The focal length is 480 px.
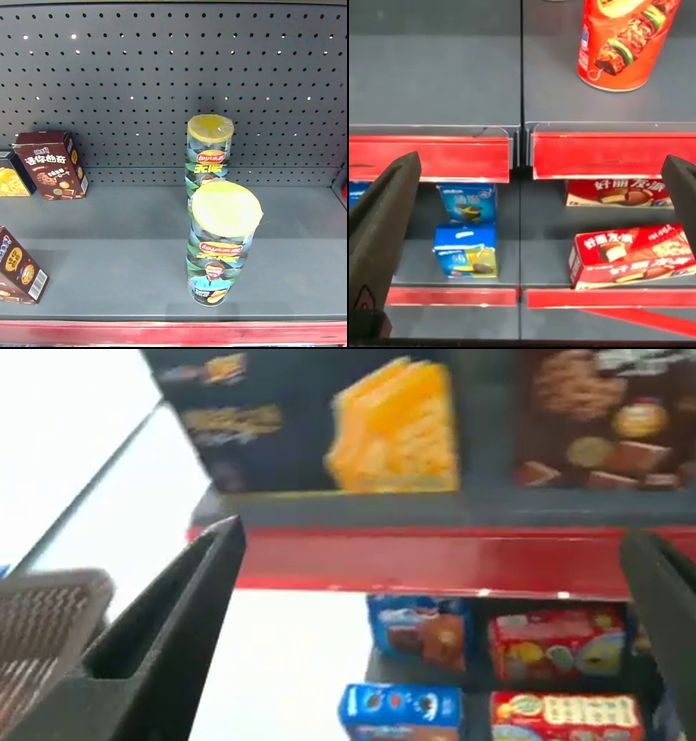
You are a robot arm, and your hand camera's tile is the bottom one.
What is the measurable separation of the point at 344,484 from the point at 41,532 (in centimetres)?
214.6

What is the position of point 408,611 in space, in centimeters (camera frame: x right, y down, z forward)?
(7.9, 8.6, 61.6)

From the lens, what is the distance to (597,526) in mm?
240

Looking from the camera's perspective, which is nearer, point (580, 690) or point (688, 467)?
point (688, 467)

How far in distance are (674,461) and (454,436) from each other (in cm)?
11.1

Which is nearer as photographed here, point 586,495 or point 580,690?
point 586,495

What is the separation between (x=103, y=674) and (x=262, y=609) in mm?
1471

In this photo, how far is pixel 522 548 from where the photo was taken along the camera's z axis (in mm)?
254

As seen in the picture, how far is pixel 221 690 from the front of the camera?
1.348m

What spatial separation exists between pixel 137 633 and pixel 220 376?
0.209m

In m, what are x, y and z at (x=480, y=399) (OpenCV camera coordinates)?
(0.093, -0.102, 0.335)

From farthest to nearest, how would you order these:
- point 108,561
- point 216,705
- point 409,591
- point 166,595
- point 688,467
point 108,561, point 216,705, point 409,591, point 688,467, point 166,595

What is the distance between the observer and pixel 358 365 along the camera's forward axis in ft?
0.801

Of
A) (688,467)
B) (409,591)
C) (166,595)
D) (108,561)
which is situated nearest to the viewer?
(166,595)

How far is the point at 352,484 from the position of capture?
0.978 feet

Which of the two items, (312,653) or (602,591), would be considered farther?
(312,653)

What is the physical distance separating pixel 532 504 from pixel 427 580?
0.239ft

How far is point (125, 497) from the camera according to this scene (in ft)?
6.980

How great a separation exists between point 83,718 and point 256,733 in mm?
1255

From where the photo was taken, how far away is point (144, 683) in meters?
0.081

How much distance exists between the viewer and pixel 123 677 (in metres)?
0.087

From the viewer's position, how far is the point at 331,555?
0.297 metres

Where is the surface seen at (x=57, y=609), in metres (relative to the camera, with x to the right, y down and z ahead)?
(-0.239, 0.054, 0.420)
